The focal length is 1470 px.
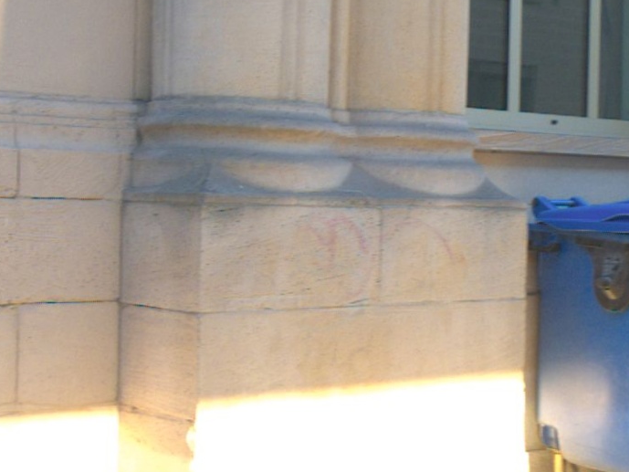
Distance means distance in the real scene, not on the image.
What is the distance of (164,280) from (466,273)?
1.23 meters

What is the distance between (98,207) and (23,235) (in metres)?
0.30

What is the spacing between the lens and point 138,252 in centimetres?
535

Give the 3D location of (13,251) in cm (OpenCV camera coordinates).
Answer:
(-101, 5, 505)

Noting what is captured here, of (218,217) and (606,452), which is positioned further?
(606,452)

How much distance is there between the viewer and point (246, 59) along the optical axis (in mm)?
5208

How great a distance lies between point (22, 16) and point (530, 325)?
2636 mm

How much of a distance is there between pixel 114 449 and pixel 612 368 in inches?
85.0

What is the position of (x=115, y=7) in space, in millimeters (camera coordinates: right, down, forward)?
(-717, -789, 5399)

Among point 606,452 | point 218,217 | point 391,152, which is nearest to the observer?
point 218,217

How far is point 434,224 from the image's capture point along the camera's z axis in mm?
5602

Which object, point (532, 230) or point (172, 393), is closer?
point (172, 393)

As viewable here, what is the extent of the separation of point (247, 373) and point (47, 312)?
0.72 metres

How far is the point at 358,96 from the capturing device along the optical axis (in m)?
5.67

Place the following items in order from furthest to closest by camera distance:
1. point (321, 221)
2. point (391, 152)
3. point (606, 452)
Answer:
point (606, 452) > point (391, 152) > point (321, 221)

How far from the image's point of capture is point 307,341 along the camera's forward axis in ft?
17.2

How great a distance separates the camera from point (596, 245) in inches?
246

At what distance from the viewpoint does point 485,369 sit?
576 cm

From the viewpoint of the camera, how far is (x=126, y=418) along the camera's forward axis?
5.36 meters

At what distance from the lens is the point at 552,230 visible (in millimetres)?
6452

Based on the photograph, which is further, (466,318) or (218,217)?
(466,318)

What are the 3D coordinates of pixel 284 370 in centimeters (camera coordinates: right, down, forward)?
(-10, 44, 515)

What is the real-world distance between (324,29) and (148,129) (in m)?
0.72
